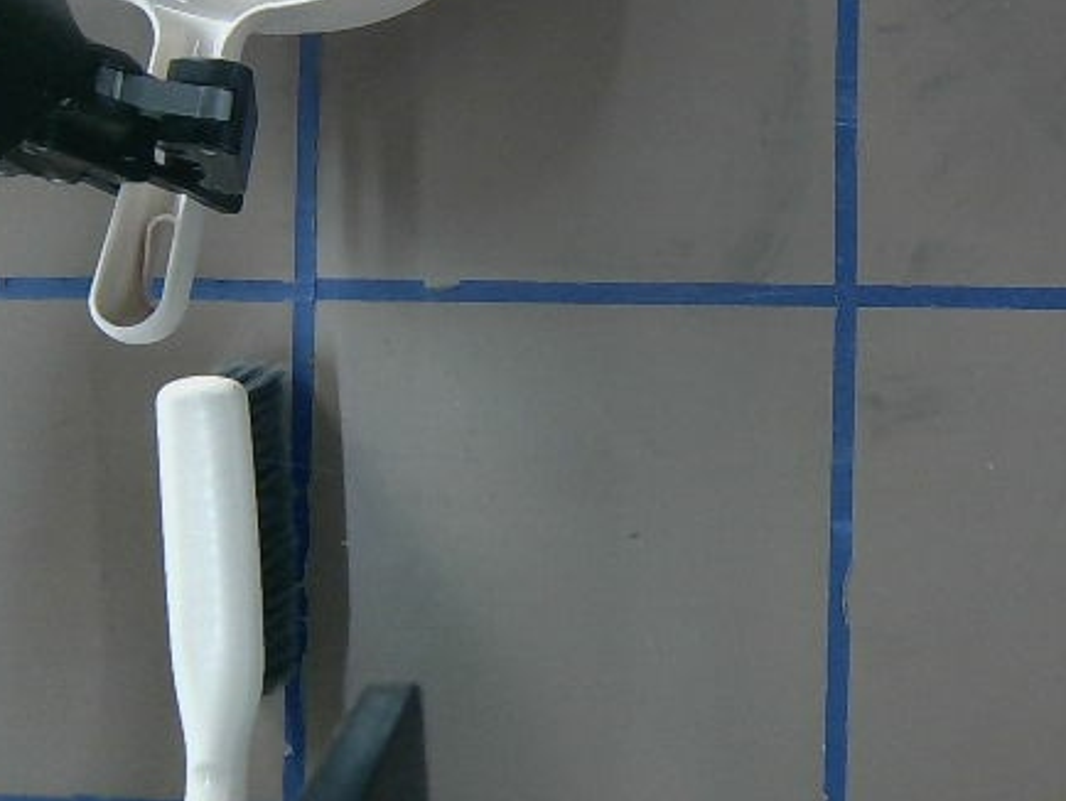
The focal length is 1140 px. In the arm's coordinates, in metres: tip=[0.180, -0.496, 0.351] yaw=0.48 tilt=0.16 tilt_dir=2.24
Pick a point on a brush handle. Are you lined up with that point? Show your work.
Brush handle: at (202, 414)
Spot straight below the gripper: (736, 472)
Offset right in the picture ≈ -0.216 m
Offset up in the picture ≈ 0.032 m
Picture right, in the arm's axes = (cos(yaw), sin(yaw)) = (cos(0.48), sin(0.48)) = (0.887, 0.462)
Picture up, in the arm's axes = (-sin(yaw), cos(yaw)) = (-0.462, 0.887)
Move = offset right × picture right + offset up × picture up = -0.216 × (0.887, 0.462) + 0.032 × (-0.462, 0.887) = (-0.206, -0.071) m
Goal = tip + move = (0.180, -0.496) + (-0.206, -0.071) = (-0.026, -0.567) m
Distance to move = √((-0.206)² + (-0.071)²) = 0.218 m
Lined up (within 0.02 m)? 0.218 ≥ 0.02, so no
